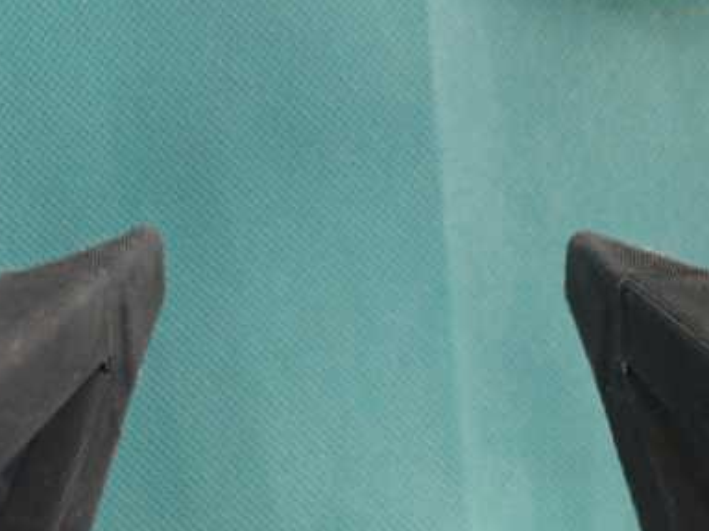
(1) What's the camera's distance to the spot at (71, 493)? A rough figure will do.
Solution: 13 centimeters
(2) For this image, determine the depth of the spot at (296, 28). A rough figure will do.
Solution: 23 centimeters
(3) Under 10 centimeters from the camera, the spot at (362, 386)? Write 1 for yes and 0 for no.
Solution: 0
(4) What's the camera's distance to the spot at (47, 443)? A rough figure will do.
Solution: 14 centimeters
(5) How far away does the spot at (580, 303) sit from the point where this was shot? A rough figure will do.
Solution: 16 centimeters
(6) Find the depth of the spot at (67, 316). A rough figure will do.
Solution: 13 centimeters
